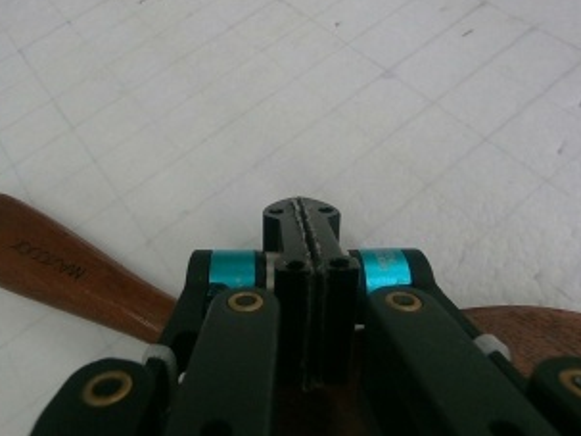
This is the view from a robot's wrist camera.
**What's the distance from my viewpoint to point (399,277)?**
Roughly 7.9 centimetres

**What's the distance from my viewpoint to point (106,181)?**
Roughly 12.9 centimetres

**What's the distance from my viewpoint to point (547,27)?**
Roughly 14.4 centimetres

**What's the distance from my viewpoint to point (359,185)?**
Roughly 12.1 centimetres

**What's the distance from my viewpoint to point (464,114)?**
Roughly 13.0 centimetres

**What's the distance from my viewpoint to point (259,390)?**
Roughly 5.1 centimetres

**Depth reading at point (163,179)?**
Roughly 12.8 centimetres

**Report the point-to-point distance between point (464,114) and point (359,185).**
Roughly 4.0 centimetres

